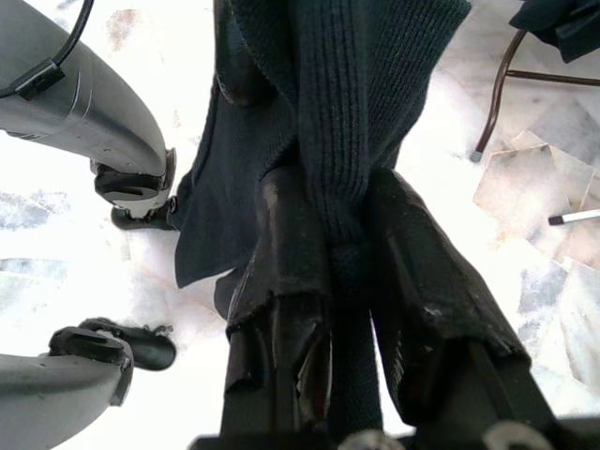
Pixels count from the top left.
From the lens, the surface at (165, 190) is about 497 mm away.
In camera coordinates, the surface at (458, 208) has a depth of 966 mm.
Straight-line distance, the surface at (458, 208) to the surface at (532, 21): 479 mm.
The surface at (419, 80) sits 76 mm from the camera.
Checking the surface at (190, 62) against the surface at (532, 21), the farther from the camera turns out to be the surface at (190, 62).
